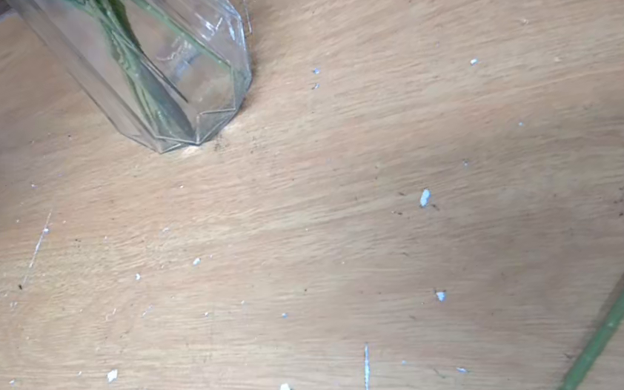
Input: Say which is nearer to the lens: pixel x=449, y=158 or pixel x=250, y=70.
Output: pixel x=449, y=158
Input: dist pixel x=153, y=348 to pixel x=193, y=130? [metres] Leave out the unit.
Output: 0.13
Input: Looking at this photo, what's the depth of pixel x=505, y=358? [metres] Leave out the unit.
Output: 0.22
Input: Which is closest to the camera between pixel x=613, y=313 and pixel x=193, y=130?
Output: pixel x=613, y=313
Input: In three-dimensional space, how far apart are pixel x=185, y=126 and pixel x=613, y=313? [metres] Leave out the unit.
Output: 0.23
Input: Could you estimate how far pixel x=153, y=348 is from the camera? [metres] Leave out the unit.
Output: 0.29
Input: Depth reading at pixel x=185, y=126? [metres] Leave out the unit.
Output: 0.31
